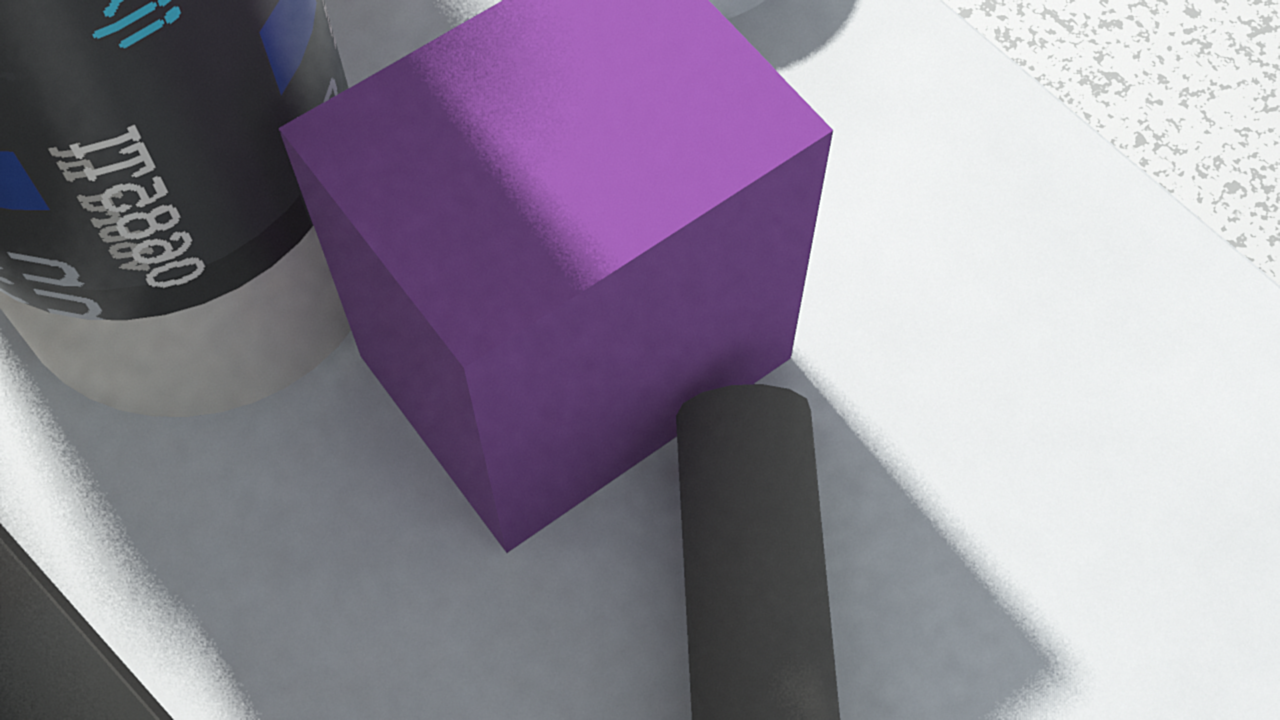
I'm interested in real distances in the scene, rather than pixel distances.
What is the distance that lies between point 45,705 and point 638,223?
13.5 centimetres

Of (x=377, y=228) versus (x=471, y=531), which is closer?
(x=377, y=228)

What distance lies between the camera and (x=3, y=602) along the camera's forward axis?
0.28 meters

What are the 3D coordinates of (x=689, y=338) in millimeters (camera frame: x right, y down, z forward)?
(8, -4, 269)

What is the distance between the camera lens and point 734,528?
269 millimetres

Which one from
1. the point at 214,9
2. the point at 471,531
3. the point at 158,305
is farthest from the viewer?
the point at 471,531

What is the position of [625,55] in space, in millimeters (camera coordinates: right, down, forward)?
(-2, -48, 248)

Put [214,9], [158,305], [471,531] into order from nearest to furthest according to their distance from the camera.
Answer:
1. [214,9]
2. [158,305]
3. [471,531]

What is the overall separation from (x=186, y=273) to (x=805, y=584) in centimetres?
11.6

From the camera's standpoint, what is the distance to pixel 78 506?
0.30 metres

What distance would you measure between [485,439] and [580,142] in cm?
4.8

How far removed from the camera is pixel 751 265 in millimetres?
262

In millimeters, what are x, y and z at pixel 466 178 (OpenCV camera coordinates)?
(-26, -27, 238)

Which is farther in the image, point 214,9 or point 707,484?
point 707,484

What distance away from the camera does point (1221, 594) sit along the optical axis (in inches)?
11.39

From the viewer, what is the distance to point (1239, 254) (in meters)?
0.32

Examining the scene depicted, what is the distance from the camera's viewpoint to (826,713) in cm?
25.8

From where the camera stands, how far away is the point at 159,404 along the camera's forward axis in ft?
0.99

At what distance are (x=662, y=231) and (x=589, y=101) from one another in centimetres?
2.6

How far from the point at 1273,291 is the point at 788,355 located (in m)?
0.10

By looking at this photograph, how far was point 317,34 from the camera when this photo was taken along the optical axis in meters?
0.26

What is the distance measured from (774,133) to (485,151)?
0.04 metres
